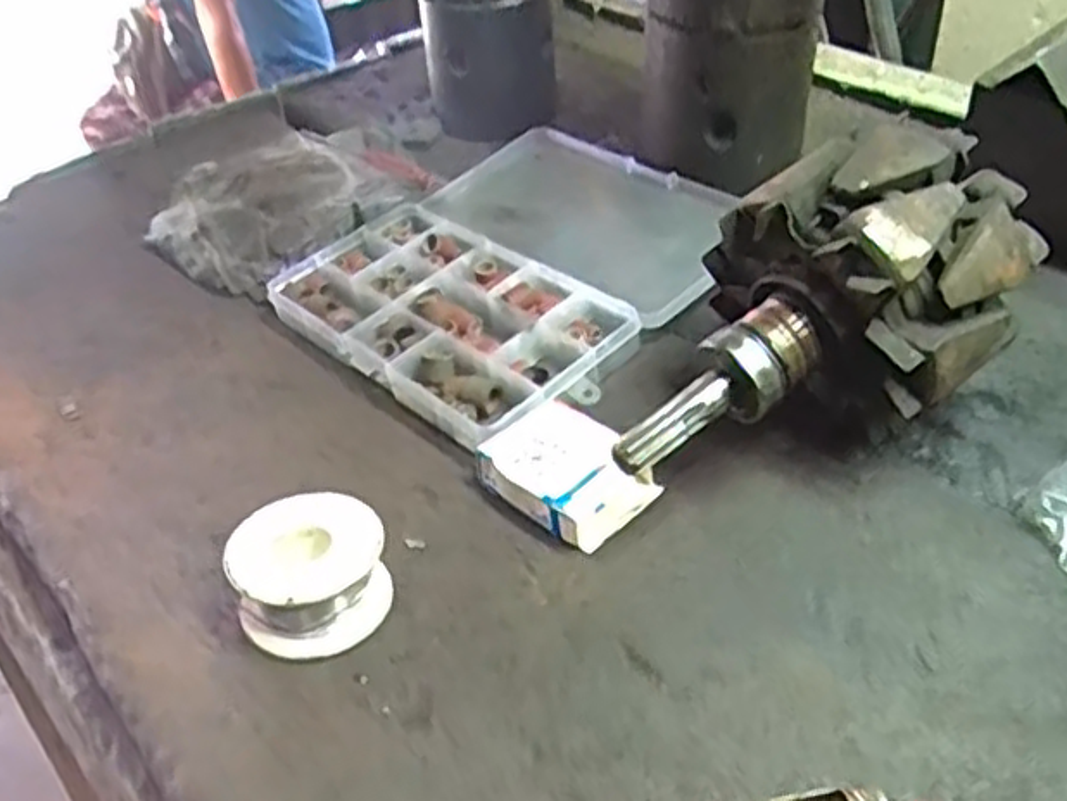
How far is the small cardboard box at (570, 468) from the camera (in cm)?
39.6
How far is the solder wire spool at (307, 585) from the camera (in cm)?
36.0
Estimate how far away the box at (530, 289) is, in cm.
50.6
